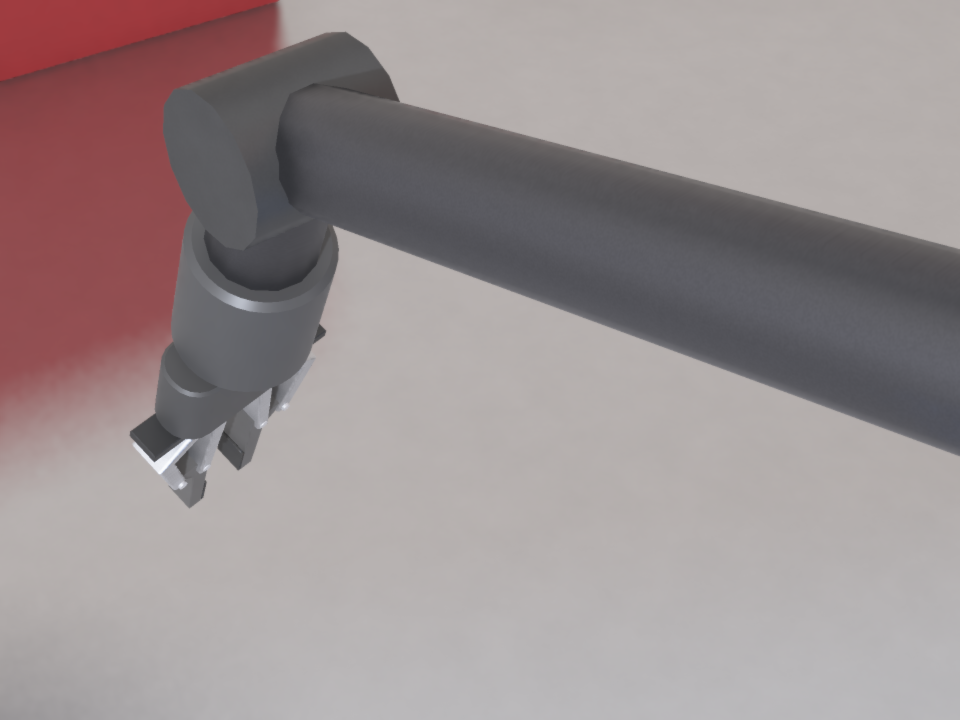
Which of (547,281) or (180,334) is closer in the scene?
(547,281)

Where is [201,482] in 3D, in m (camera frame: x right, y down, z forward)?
(-0.140, 0.062, 0.799)

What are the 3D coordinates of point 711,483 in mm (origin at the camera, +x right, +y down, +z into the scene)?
(286, 152, 1961)

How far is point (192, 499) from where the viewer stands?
2.659 feet

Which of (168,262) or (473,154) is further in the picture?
(168,262)

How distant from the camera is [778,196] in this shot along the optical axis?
243.2 cm

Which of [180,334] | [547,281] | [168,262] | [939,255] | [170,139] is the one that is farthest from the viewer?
[168,262]

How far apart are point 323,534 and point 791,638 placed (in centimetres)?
55.3

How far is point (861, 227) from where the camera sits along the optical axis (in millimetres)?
392

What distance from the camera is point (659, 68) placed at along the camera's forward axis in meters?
2.711

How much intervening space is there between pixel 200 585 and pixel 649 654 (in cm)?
51.4

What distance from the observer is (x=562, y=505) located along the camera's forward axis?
1926 mm

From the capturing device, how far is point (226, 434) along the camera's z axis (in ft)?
2.691

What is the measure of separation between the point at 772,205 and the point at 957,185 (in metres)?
2.177

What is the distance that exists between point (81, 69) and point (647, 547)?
4.466 feet

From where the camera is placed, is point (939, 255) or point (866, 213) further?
point (866, 213)

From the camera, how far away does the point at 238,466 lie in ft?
2.727

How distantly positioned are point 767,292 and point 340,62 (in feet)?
0.740

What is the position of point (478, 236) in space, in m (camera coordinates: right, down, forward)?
(0.000, -0.036, 0.467)

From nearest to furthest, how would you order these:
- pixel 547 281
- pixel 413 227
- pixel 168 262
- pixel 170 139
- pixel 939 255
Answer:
1. pixel 939 255
2. pixel 547 281
3. pixel 413 227
4. pixel 170 139
5. pixel 168 262

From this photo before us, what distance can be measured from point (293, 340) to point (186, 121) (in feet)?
0.415

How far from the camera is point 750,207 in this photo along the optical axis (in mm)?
410

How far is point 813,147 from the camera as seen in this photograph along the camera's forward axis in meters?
2.538
